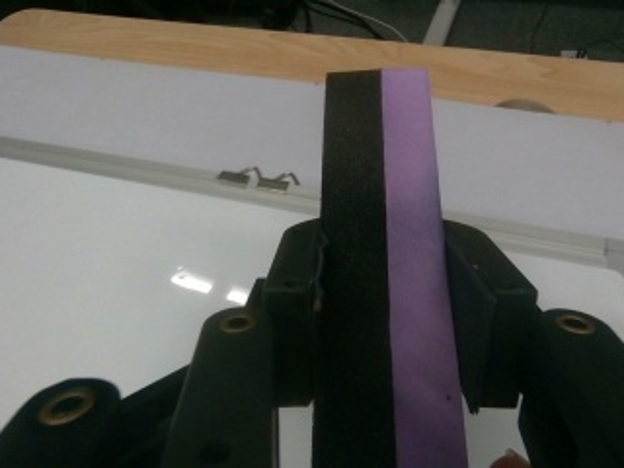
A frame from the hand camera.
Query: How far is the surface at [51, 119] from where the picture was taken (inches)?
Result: 13.1 in from the camera.
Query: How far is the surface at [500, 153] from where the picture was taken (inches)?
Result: 10.0 in from the camera.
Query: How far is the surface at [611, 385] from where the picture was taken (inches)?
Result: 2.1 in from the camera.
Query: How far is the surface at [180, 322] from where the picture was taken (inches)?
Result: 8.2 in from the camera.
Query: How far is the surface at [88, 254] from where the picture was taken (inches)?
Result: 9.4 in from the camera.
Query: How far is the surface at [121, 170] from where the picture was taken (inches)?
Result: 10.8 in from the camera.
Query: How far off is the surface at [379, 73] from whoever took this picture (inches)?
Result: About 4.7 in.
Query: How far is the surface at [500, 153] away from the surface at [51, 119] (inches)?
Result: Best guess: 12.8 in.
